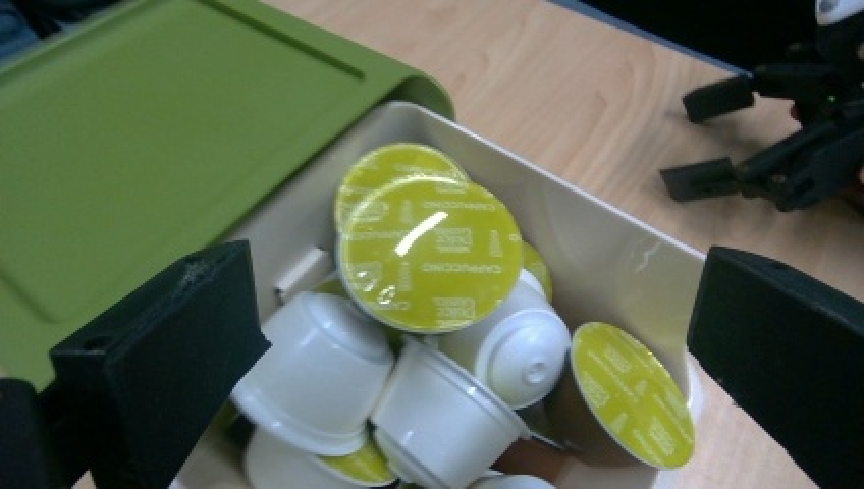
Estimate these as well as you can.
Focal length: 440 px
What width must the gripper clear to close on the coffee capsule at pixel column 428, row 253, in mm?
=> 53
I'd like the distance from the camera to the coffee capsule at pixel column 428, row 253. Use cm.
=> 12.7
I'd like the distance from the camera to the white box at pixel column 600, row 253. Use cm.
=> 15.7
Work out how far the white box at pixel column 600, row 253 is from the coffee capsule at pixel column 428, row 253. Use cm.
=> 6.8
